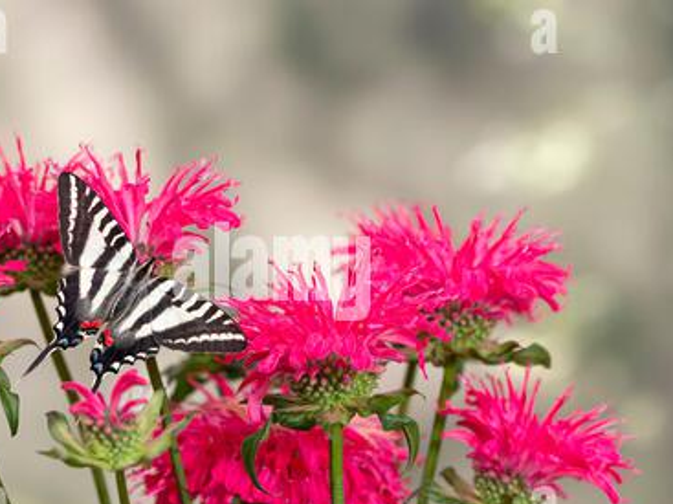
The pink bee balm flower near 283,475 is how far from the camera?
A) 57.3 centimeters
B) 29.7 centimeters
A)
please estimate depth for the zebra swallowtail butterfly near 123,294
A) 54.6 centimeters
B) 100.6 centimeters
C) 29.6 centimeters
A)
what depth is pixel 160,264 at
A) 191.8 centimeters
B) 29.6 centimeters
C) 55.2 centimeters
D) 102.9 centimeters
C)
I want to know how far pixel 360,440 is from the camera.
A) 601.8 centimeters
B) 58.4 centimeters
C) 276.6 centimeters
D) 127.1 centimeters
B)
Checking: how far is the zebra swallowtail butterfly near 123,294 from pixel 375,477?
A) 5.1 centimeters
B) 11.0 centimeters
B)
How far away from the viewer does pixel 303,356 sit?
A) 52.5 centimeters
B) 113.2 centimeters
A)
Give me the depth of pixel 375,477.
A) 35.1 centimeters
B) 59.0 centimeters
B)
